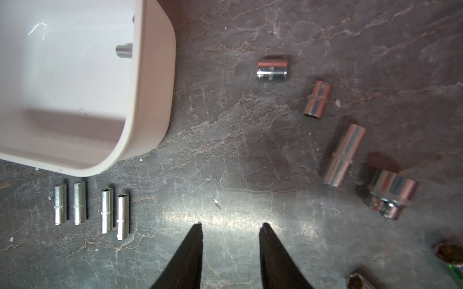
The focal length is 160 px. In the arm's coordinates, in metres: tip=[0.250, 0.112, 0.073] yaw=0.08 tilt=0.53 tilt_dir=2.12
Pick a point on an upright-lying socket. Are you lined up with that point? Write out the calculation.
Upright-lying socket: pixel (343, 155)
Spot straight below the gripper: (246, 198)
Offset right in the image ≈ 0.079 m
Offset up in the image ≈ 0.041 m
Image right, in the arm's axes = (cos(yaw), sin(yaw)) = (cos(0.08), sin(0.08)) = (0.997, 0.080)
Image up, in the arm's axes = (-sin(yaw), cos(yaw)) = (-0.080, 0.997)
Move = offset right × image right + offset up × image up = 0.079 × (0.997, 0.080) + 0.041 × (-0.080, 0.997) = (0.075, 0.047) m
Target = tip + move = (0.250, 0.112) + (0.075, 0.047) = (0.325, 0.159) m
Length of the move = √(0.075² + 0.047²) = 0.089 m
Lined up (within 0.02 m)? 0.089 ≥ 0.02, so no
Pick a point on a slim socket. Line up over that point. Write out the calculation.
Slim socket: pixel (123, 198)
Spot straight below the gripper: (246, 198)
Offset right in the image ≈ -0.136 m
Offset up in the image ≈ -0.009 m
Image right, in the arm's axes = (cos(yaw), sin(yaw)) = (cos(0.08), sin(0.08)) = (0.997, 0.080)
Image up, in the arm's axes = (-sin(yaw), cos(yaw)) = (-0.080, 0.997)
Move = offset right × image right + offset up × image up = -0.136 × (0.997, 0.080) + (-0.009) × (-0.080, 0.997) = (-0.135, -0.020) m
Target = tip + move = (0.250, 0.112) + (-0.135, -0.020) = (0.115, 0.092) m
Length of the move = √((-0.135)² + (-0.020)²) = 0.136 m
Already lined up (within 0.02 m)? 0.136 ≥ 0.02, so no
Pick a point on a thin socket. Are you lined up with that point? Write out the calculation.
Thin socket: pixel (60, 207)
Spot straight below the gripper: (246, 198)
Offset right in the image ≈ -0.231 m
Offset up in the image ≈ -0.028 m
Image right, in the arm's axes = (cos(yaw), sin(yaw)) = (cos(0.08), sin(0.08)) = (0.997, 0.080)
Image up, in the arm's axes = (-sin(yaw), cos(yaw)) = (-0.080, 0.997)
Move = offset right × image right + offset up × image up = -0.231 × (0.997, 0.080) + (-0.028) × (-0.080, 0.997) = (-0.228, -0.046) m
Target = tip + move = (0.250, 0.112) + (-0.228, -0.046) = (0.022, 0.066) m
Length of the move = √((-0.228)² + (-0.046)²) = 0.233 m
Lined up (within 0.02 m)? 0.233 ≥ 0.02, so no
